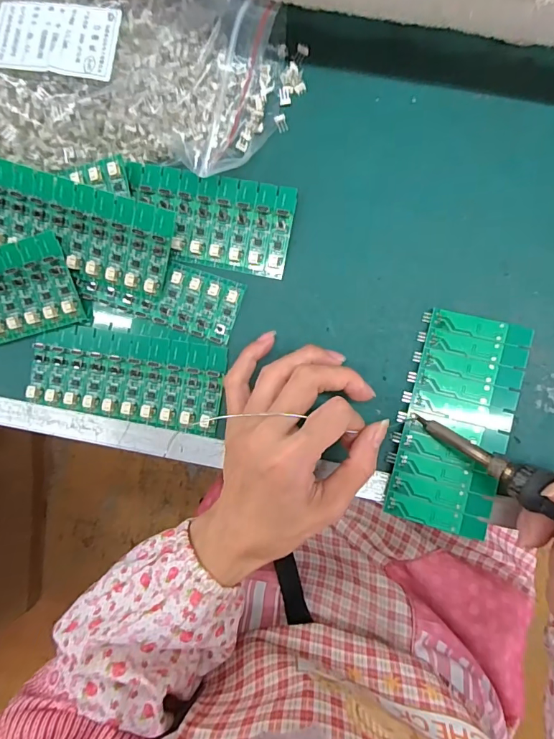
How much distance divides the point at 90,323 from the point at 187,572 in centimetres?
18.2

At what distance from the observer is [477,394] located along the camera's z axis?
28.0cm

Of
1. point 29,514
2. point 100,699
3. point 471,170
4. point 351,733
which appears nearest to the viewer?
point 351,733

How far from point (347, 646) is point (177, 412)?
21.6 cm

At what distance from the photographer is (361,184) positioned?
30.7 centimetres

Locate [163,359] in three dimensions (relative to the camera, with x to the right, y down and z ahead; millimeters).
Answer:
(-80, -7, 305)

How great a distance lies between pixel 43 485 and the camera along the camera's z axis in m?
1.061

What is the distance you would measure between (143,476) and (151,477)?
0.018 metres

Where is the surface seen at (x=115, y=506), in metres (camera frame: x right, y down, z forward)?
(-0.408, 0.348, 1.095)

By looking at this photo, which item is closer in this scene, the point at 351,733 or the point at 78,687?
the point at 351,733

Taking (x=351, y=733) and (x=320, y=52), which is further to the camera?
(x=320, y=52)

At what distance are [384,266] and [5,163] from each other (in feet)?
0.866

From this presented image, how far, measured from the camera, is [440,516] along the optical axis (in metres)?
0.275

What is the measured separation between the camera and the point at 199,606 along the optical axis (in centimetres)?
25.3

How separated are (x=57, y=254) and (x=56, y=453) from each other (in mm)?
931

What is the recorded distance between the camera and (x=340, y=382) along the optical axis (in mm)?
253

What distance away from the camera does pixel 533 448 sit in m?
0.288

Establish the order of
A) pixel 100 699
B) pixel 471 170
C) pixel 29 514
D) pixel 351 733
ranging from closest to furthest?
pixel 351 733 < pixel 100 699 < pixel 471 170 < pixel 29 514

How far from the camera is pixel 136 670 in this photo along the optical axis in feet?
0.839

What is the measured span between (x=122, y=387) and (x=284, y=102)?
235mm

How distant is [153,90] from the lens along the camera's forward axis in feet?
0.990

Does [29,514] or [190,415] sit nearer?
[190,415]

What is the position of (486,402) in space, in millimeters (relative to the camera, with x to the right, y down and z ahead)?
(135, 21, 279)
